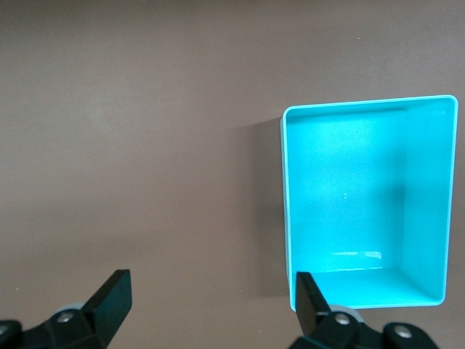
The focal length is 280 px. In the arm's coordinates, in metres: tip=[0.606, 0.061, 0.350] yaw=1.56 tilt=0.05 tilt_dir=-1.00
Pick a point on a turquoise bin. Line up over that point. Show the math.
Turquoise bin: pixel (368, 163)
Going straight down, the gripper lands at: (234, 180)
Offset right in the image ≈ 0.240 m
Offset up in the image ≈ 0.030 m
Image right, in the arm's axes = (cos(yaw), sin(yaw)) = (cos(1.56), sin(1.56)) = (0.011, 1.000)
Image up, in the arm's axes = (-sin(yaw), cos(yaw)) = (-1.000, 0.011)
Move = offset right × image right + offset up × image up = 0.240 × (0.011, 1.000) + 0.030 × (-1.000, 0.011) = (-0.027, 0.240) m
New position = tip + move = (0.606, 0.061) + (-0.027, 0.240) = (0.579, 0.301) m
Length of the move = √((-0.027)² + 0.240²) = 0.242 m
Lined up to begin with (within 0.02 m)? 0.242 ≥ 0.02, so no
